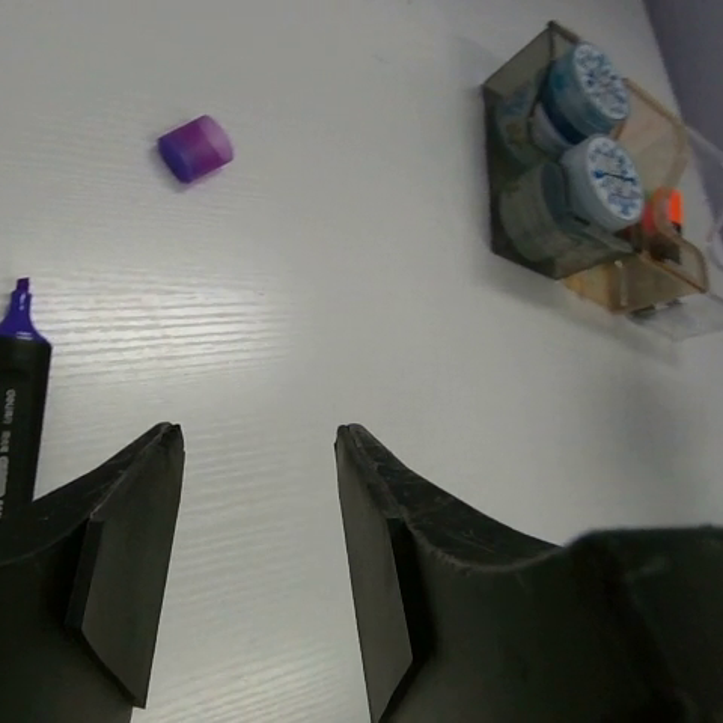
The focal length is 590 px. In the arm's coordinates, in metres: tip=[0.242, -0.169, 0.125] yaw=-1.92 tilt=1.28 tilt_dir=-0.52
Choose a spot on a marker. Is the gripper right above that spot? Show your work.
Marker: at (11, 360)
Where the gripper would land: (127, 490)
Error right in the picture ≈ -0.053 m
Error up in the picture ≈ 0.041 m
Picture right, in the arm's axes = (cos(yaw), sin(yaw)) = (cos(-1.92), sin(-1.92)) = (-0.342, -0.940)
Picture up, in the arm's axes = (-sin(yaw), cos(yaw)) = (0.940, -0.342)
Move = error right × picture right + error up × picture up = -0.053 × (-0.342, -0.940) + 0.041 × (0.940, -0.342) = (0.057, 0.036) m
New position = tip + move = (0.242, -0.169) + (0.057, 0.036) = (0.299, -0.133) m
Distance to move = √(0.057² + 0.036²) = 0.067 m
Lined up (within 0.02 m)? 0.067 ≥ 0.02, so no
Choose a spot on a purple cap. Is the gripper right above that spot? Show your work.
Purple cap: at (195, 149)
Where the gripper would land: (127, 490)
Error right in the picture ≈ 0.011 m
Error up in the picture ≈ 0.162 m
Picture right, in the arm's axes = (cos(yaw), sin(yaw)) = (cos(-1.92), sin(-1.92)) = (-0.342, -0.940)
Picture up, in the arm's axes = (-sin(yaw), cos(yaw)) = (0.940, -0.342)
Move = error right × picture right + error up × picture up = 0.011 × (-0.342, -0.940) + 0.162 × (0.940, -0.342) = (0.149, -0.066) m
New position = tip + move = (0.242, -0.169) + (0.149, -0.066) = (0.391, -0.235) m
Distance to move = √(0.149² + (-0.066)²) = 0.163 m
Lined up (within 0.02 m)? 0.163 ≥ 0.02, so no
